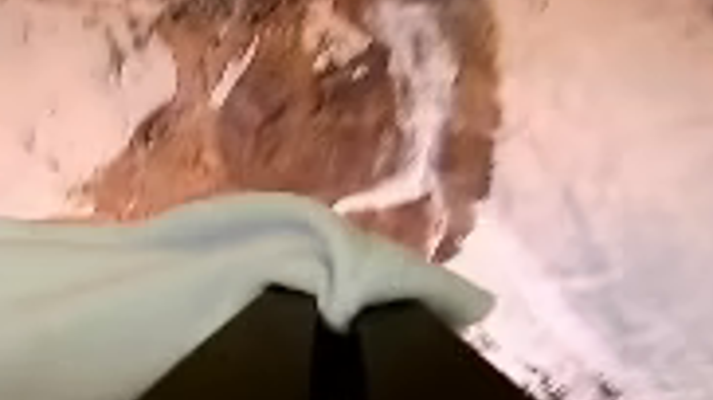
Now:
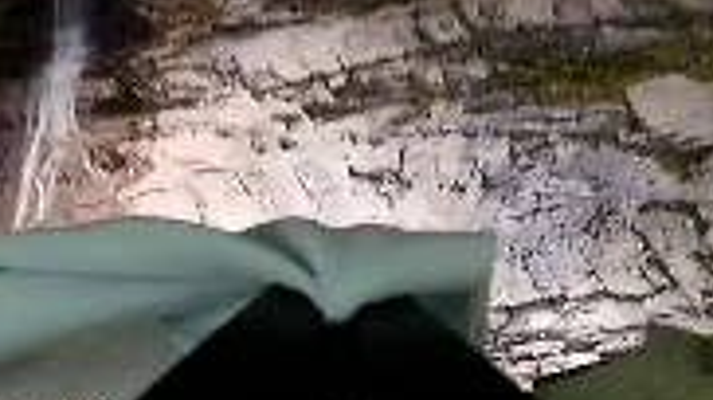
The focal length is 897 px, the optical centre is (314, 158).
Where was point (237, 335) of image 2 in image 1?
on the gripper
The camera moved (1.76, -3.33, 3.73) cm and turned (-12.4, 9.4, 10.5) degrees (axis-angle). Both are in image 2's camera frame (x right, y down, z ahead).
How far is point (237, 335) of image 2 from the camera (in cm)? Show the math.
Match in image 1: it moves with the camera, so can't triangulate
Depth ≈ 12.5 cm
